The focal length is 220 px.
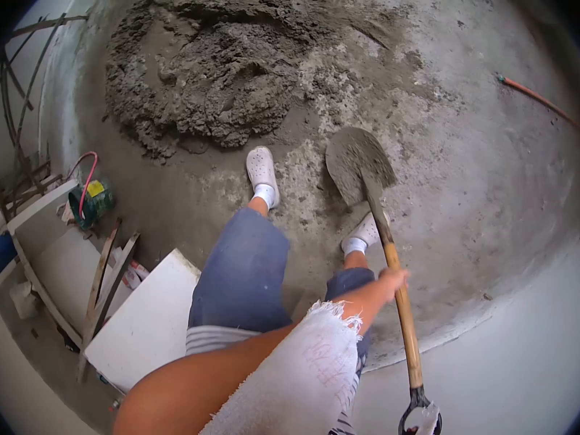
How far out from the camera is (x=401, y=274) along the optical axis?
48.5 cm

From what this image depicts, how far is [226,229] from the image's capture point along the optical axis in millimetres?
565

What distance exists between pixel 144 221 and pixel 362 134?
1.485 metres

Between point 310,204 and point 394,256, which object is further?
point 310,204

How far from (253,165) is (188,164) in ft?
1.299

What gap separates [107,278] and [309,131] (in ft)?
5.163

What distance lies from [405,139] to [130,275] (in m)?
2.118

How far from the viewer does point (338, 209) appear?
3.025 feet

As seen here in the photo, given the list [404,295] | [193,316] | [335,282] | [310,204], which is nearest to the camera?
[193,316]

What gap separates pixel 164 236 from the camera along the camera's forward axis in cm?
137.3

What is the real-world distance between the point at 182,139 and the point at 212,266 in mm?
733

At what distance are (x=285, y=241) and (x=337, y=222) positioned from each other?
34.4cm

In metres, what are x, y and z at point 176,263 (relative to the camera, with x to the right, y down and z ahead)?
(-0.702, 0.276, 1.228)

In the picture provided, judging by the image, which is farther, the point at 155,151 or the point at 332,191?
the point at 155,151

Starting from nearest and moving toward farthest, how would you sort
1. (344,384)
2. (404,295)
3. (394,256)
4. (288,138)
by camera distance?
(344,384), (404,295), (394,256), (288,138)

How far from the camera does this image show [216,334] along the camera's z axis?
0.404 m

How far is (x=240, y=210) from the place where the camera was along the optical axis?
684 millimetres

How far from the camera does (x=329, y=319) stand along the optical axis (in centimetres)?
18.8

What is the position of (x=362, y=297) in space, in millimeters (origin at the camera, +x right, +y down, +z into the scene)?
(129, 140, 361)

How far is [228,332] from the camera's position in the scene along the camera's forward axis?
407 millimetres

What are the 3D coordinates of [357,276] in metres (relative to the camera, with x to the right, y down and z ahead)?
(0.211, 0.181, 0.656)

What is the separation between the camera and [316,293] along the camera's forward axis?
1166 mm
